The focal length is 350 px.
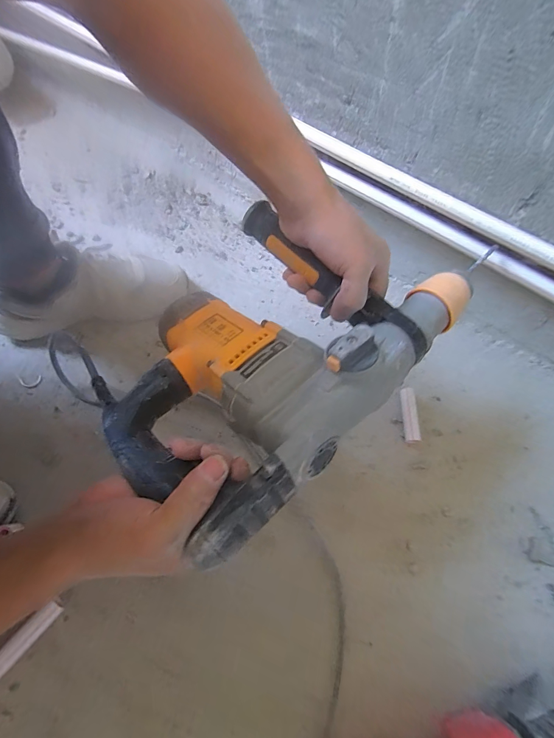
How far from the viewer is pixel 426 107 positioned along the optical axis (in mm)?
394

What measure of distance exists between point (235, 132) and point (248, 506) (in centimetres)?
29.5

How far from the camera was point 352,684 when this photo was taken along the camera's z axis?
1.206 ft

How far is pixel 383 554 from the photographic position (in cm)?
43.0

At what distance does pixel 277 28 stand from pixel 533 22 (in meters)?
0.292

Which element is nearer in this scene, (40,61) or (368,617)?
(368,617)

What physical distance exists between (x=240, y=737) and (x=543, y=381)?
0.573 meters

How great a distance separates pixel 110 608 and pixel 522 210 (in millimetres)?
635

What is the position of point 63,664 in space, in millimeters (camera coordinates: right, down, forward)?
(-218, 302, 361)

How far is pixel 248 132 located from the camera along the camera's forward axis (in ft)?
0.950

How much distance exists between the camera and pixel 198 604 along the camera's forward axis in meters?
0.396

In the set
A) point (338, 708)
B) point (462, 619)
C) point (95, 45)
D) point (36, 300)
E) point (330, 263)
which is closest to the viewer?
point (330, 263)

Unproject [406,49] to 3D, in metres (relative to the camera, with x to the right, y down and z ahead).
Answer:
(0.136, -0.337, 0.373)

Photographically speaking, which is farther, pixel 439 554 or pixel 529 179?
pixel 439 554

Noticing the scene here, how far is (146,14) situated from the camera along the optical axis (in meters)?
0.245

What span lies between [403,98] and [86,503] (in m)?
0.516

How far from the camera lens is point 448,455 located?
49.6 cm

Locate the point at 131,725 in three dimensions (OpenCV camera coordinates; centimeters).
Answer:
(-14.0, 34.3, 34.0)

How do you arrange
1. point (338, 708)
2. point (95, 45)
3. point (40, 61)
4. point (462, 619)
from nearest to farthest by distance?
point (338, 708) → point (462, 619) → point (95, 45) → point (40, 61)

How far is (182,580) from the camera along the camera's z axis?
0.407 m

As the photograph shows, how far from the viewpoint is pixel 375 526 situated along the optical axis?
44.7 cm

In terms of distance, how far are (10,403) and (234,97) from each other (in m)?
0.489

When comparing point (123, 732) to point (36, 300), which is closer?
point (123, 732)
